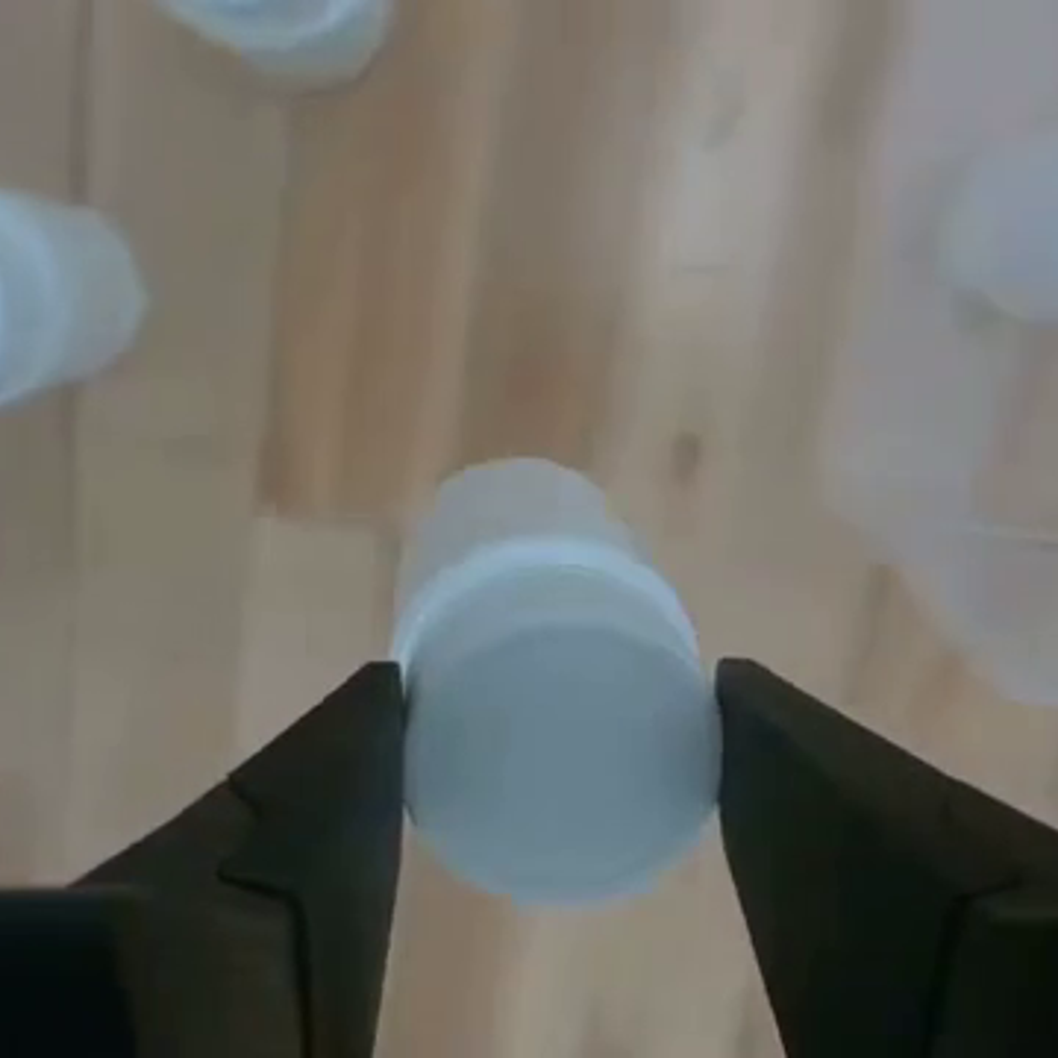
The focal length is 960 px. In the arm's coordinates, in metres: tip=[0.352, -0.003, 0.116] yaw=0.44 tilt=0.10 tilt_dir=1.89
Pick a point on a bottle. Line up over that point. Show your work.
Bottle: at (551, 700)
Going straight down, the gripper lands at: (559, 696)
Error right in the image ≈ -0.002 m
Error up in the image ≈ 0.004 m
Image right, in the arm's axes = (cos(yaw), sin(yaw)) = (cos(0.44), sin(0.44)) = (0.905, 0.426)
Image up, in the arm's axes = (-sin(yaw), cos(yaw)) = (-0.426, 0.905)
Move = error right * image right + error up * image up = -0.002 * (0.905, 0.426) + 0.004 * (-0.426, 0.905) = (-0.004, 0.003) m
New position = tip + move = (0.352, -0.003) + (-0.004, 0.003) = (0.348, 0.000) m
Length of the move = sqrt((-0.004)^2 + 0.003^2) = 0.005 m
Lined up to begin with (within 0.02 m)? 0.005 < 0.02, so yes
